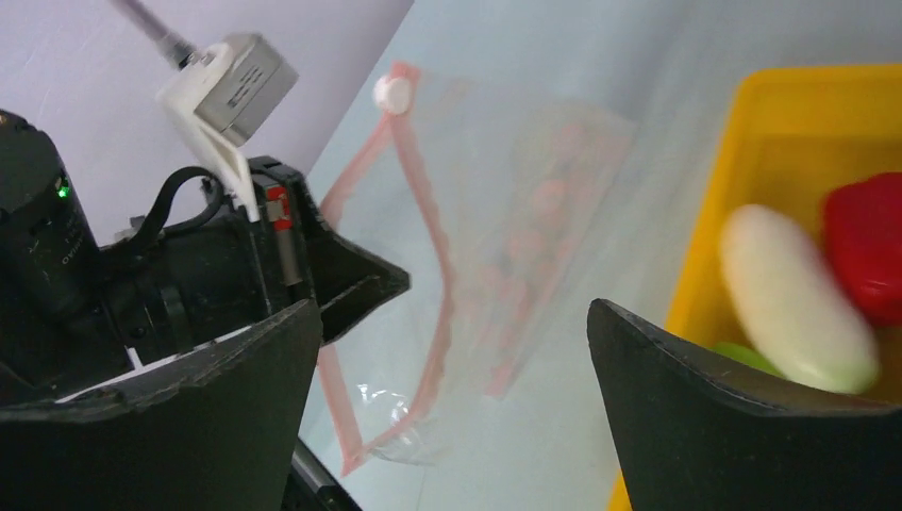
Q1. If the photo were a map with north at the top, would the red pepper near (863, 207) be south of the smooth white radish?
A1. no

Q2. Which side of the smooth white radish do I nudge, left or right, so it ends up farther from the middle of the image?
A2. left

Q3. If the photo were rotated 90 degrees clockwise, which would be further right: the red pepper near (863, 207) or the smooth white radish?
A3. the red pepper

Q4. Seen from the camera, to align the gripper with the red pepper near (863, 207), should I move the red pepper near (863, 207) left or right?
A4. left

Q5. If the gripper moves right in the camera's view, relative to the smooth white radish is it heading away from it or toward it?
A5. toward it

